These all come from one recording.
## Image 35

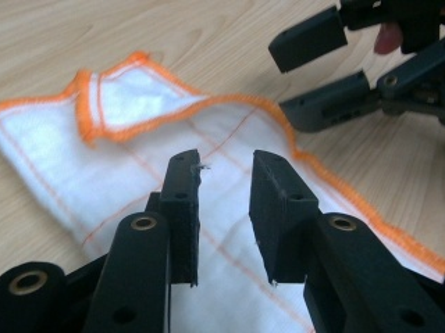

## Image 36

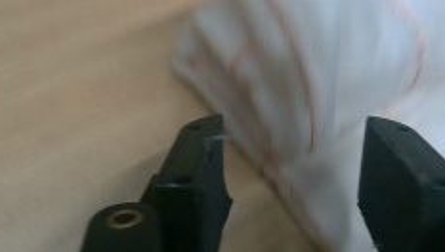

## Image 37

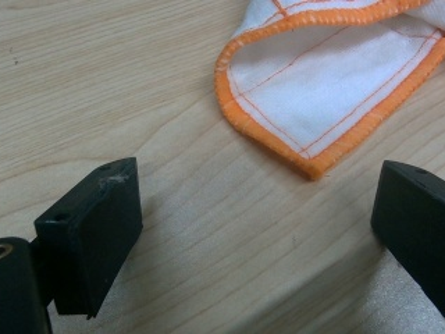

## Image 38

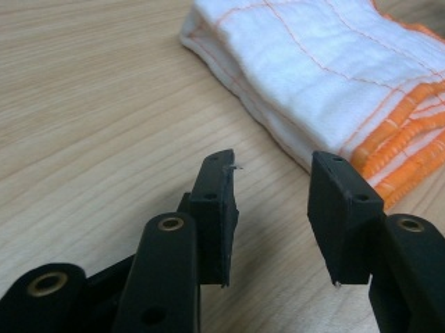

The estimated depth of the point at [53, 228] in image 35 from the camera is 14.4 cm.
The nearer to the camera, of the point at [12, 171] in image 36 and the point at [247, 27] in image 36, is the point at [247, 27] in image 36.
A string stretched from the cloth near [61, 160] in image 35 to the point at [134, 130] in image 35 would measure 4.3 cm.
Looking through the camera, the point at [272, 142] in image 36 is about 10.0 cm away.
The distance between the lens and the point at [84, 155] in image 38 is 13.4 cm.
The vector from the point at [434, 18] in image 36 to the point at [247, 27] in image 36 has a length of 5.6 cm.
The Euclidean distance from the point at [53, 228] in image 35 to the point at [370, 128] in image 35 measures 21.7 cm.
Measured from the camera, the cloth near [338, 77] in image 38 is 14.2 cm away.
